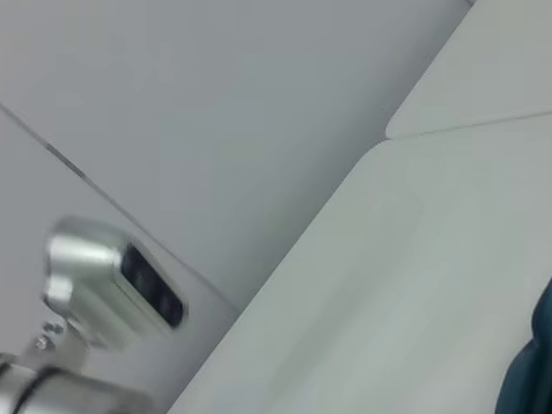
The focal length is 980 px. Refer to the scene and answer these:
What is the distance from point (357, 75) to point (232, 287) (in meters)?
0.243

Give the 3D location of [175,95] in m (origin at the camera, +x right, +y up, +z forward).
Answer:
(-0.094, 0.103, 0.917)

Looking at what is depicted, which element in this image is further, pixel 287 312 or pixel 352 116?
pixel 352 116

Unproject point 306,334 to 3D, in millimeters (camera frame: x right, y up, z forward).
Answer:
(24, -99, 758)

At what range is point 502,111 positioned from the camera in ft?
2.506

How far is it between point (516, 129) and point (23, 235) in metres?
0.435

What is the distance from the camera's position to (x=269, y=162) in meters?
0.953

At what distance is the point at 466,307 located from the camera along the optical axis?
0.613 metres

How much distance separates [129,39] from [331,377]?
38.7 centimetres

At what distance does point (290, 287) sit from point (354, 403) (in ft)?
0.722

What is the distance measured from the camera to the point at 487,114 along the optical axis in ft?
2.557

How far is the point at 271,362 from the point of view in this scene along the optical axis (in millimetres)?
772

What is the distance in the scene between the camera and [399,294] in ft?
2.260

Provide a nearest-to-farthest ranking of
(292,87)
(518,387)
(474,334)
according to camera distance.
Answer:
(518,387) < (474,334) < (292,87)

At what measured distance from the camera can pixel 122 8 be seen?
898 millimetres

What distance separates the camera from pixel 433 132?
836 millimetres

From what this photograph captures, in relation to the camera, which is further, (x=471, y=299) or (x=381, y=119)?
(x=381, y=119)
